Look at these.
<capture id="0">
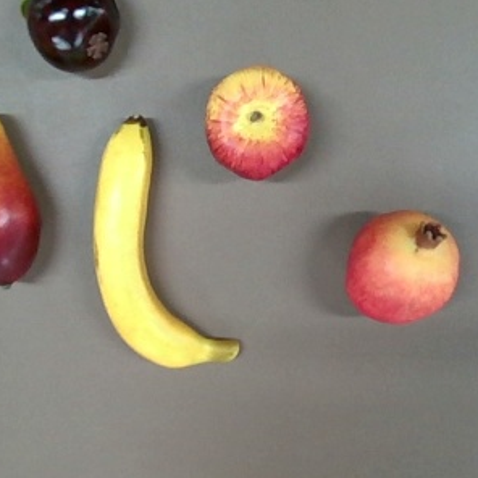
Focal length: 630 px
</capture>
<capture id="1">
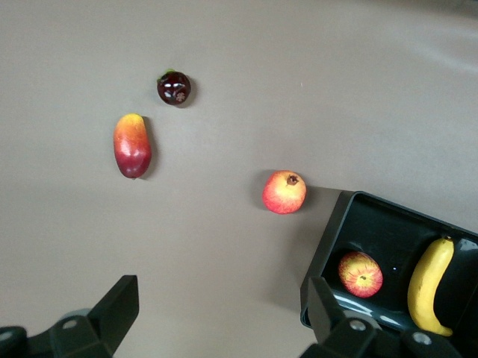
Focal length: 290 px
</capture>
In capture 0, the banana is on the left.
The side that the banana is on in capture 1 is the right.
